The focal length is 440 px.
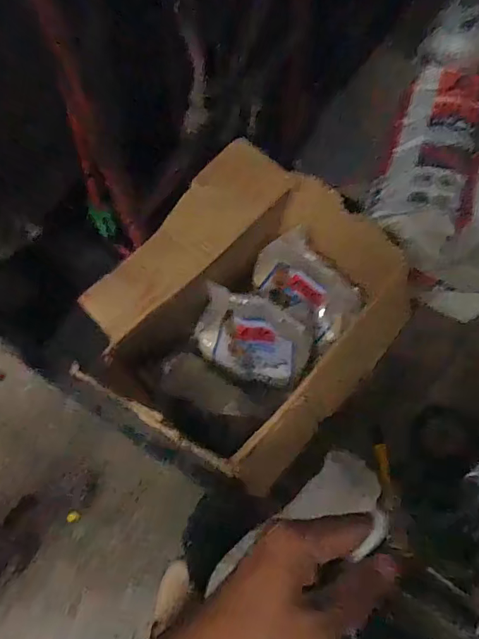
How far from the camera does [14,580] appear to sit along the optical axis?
117.5 centimetres

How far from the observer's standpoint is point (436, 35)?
2.925ft

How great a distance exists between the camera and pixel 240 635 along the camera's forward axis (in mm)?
239

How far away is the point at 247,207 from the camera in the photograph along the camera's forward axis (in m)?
0.599

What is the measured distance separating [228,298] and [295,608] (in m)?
0.430

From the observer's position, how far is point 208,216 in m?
0.598

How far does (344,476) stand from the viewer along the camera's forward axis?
1.831 feet

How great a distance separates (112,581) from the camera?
1227 mm

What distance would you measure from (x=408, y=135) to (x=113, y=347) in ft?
2.311

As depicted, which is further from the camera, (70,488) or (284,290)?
(70,488)

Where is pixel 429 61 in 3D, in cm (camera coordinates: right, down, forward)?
(39.4, -53.6, 91.3)

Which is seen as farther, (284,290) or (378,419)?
(378,419)

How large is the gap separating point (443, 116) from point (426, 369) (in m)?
0.483

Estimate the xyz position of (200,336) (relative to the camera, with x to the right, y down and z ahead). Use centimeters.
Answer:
(-6.2, 2.7, 69.1)

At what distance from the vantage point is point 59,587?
47.10 inches

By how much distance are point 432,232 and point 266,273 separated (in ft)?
0.992

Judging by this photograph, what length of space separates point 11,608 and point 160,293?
1.113m

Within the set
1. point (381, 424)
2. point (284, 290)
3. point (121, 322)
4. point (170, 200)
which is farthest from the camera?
point (381, 424)

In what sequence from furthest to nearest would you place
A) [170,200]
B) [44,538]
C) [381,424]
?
[44,538] > [381,424] > [170,200]

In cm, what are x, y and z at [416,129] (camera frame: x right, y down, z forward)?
(34.2, -36.8, 85.2)

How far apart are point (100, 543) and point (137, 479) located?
0.193 meters

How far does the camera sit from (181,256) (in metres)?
0.578

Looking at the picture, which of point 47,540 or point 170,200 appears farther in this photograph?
point 47,540
